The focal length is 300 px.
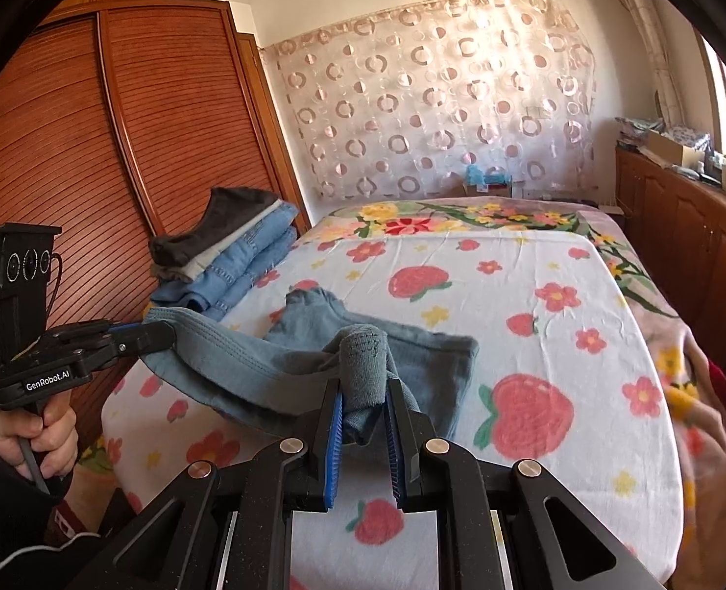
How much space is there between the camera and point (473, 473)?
62 mm

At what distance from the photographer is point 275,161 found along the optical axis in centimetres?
138.1

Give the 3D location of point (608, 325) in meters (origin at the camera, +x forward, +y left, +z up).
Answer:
(0.245, -0.256, -0.026)

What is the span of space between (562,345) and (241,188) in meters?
0.561

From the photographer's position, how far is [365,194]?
2254 millimetres

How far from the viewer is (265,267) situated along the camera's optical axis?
52.9 centimetres

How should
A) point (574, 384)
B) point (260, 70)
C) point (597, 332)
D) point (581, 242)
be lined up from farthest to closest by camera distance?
point (260, 70), point (581, 242), point (597, 332), point (574, 384)

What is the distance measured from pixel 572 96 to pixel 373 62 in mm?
1303

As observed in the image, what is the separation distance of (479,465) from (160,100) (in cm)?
127.8

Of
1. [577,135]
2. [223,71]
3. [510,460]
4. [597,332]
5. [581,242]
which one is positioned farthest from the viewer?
[577,135]

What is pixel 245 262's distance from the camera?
0.482 meters

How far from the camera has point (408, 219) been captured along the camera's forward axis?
138.2cm

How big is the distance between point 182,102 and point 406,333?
120.5 cm

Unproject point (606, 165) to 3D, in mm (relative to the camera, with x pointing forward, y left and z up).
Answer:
(1416, -1592, 885)

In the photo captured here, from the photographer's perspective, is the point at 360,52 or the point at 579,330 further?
the point at 360,52

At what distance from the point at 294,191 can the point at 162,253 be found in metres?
2.081

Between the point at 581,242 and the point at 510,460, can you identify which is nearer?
the point at 510,460

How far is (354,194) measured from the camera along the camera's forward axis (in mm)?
2287

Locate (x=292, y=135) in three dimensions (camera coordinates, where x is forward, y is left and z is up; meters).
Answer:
(2.148, 0.547, 1.257)

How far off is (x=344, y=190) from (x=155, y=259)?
2023mm

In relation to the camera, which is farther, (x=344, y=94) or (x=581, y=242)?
(x=344, y=94)

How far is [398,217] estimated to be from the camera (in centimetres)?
142.3

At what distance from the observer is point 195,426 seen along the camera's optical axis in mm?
269
